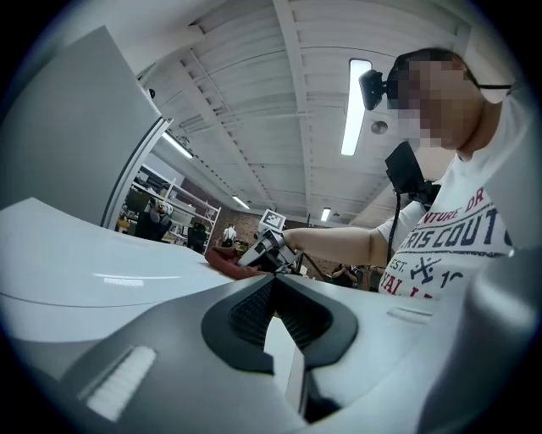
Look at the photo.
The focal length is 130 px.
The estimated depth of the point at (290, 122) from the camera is 5.7 ft.
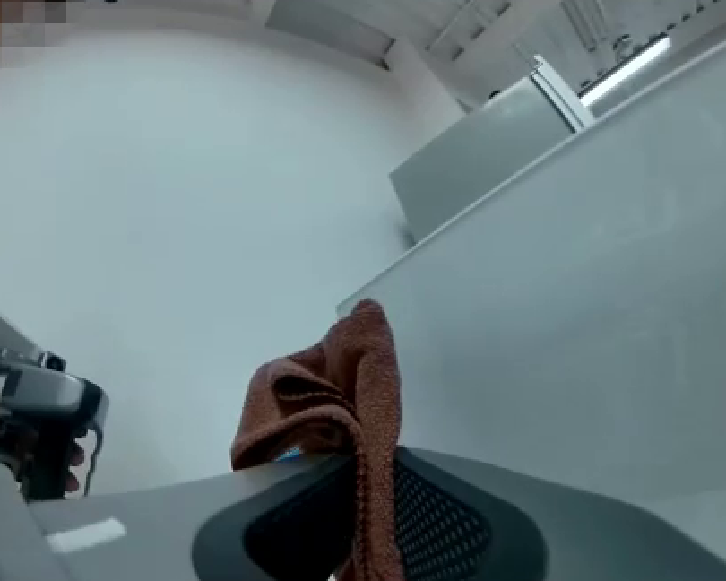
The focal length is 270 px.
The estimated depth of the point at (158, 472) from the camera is 1.2 ft.
